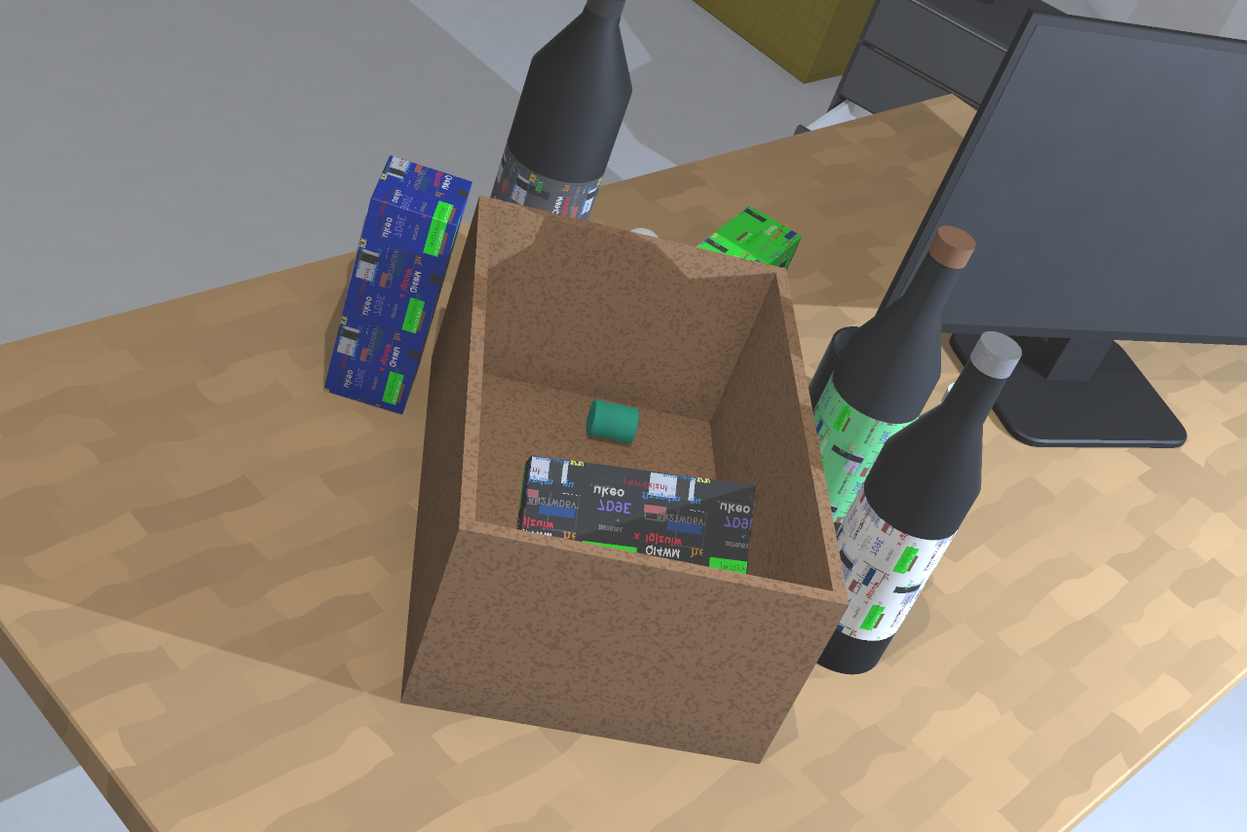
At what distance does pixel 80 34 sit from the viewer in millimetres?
2945

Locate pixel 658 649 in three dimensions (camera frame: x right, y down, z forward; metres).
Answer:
(0.023, 0.155, 1.097)

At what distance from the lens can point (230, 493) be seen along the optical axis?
1223 mm

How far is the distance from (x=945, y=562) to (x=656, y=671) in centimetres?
39.8

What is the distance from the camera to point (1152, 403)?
5.557ft

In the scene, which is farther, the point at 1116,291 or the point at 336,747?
the point at 1116,291

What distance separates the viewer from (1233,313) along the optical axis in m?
1.670

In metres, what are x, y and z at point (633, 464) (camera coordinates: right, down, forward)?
(0.009, 0.040, 1.383)

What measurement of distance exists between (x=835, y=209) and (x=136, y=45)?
5.445ft

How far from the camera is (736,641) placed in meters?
1.095

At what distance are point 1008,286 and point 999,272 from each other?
0.025 metres

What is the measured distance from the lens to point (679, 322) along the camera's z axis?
1386 mm

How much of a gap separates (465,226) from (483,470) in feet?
1.128

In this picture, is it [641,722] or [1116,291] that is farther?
[1116,291]

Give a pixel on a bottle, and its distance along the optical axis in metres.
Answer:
(887, 372), 1.254 metres

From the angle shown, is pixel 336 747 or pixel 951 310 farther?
pixel 951 310

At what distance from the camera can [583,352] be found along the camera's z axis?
4.602 feet

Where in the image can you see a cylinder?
[612,421]

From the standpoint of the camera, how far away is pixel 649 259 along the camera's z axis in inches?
52.90
